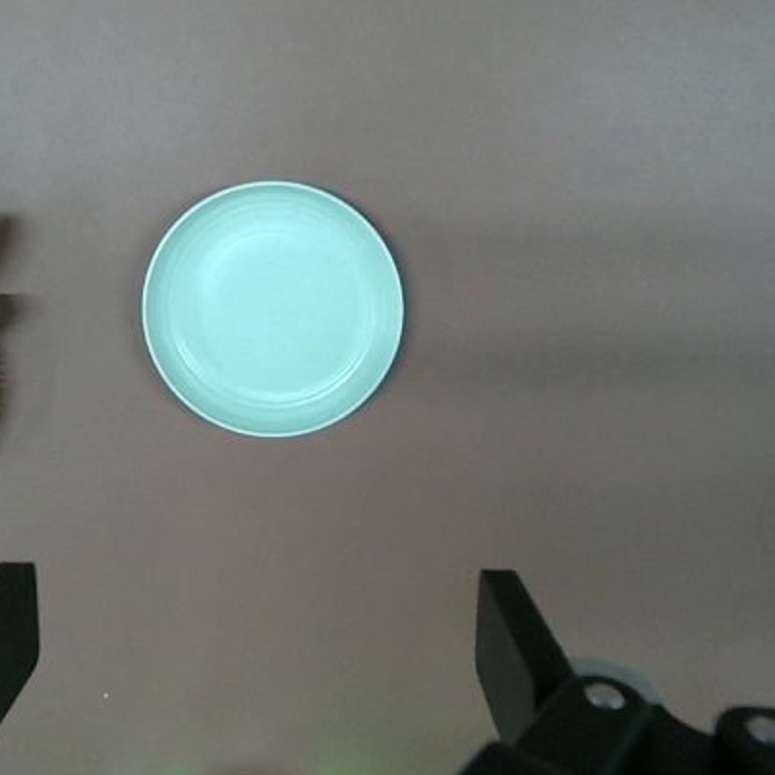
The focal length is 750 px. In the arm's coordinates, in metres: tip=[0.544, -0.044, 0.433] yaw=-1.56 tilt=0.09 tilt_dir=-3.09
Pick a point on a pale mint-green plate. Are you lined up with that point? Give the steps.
Pale mint-green plate: pixel (273, 306)
Spot straight below the gripper: (290, 309)
Error right in the image ≈ -0.014 m
Error up in the image ≈ 0.003 m
Image right, in the arm's axes = (cos(yaw), sin(yaw)) = (cos(-1.56), sin(-1.56)) = (0.011, -1.000)
Image up, in the arm's axes = (-sin(yaw), cos(yaw)) = (1.000, 0.011)
Move = error right × image right + error up × image up = -0.014 × (0.011, -1.000) + 0.003 × (1.000, 0.011) = (0.003, 0.014) m
New position = tip + move = (0.544, -0.044) + (0.003, 0.014) = (0.547, -0.030) m
Distance to move = √(0.003² + 0.014²) = 0.014 m
Lined up (within 0.02 m)? 0.014 < 0.02, so yes
